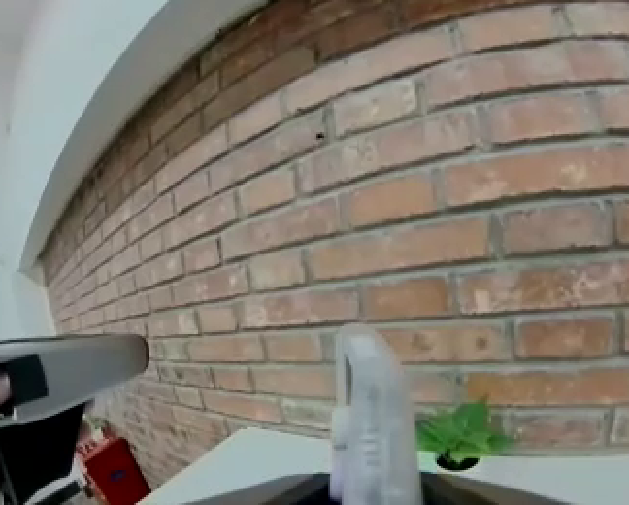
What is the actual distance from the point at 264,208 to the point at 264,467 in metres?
0.377

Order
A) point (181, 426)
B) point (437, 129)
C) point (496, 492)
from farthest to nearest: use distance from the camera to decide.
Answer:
point (181, 426) > point (437, 129) > point (496, 492)

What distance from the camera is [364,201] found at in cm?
35.2

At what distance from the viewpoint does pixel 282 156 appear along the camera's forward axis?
0.421m

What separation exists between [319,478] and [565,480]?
1.034 ft

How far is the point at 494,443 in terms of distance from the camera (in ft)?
0.657

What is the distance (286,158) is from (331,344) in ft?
0.860

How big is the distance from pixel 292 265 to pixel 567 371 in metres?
0.368

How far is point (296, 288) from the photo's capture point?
418 mm

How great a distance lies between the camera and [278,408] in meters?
0.451

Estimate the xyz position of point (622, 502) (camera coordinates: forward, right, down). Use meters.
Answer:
(0.113, 0.288, 0.220)

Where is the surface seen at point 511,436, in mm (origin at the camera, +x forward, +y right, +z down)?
(245, 228, 207)

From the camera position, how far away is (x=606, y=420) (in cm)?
18.4

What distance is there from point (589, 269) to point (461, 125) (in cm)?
19.8

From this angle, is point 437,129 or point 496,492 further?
point 437,129

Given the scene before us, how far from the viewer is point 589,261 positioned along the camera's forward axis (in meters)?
0.214

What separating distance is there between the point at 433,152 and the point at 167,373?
716mm

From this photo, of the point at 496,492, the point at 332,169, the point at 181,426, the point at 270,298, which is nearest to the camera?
the point at 496,492

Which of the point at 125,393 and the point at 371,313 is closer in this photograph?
the point at 371,313

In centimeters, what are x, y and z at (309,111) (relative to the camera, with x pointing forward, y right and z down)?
(39.5, -1.0, -18.7)

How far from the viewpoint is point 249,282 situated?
468 mm

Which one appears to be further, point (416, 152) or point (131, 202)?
point (131, 202)

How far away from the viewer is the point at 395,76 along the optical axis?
32.8cm
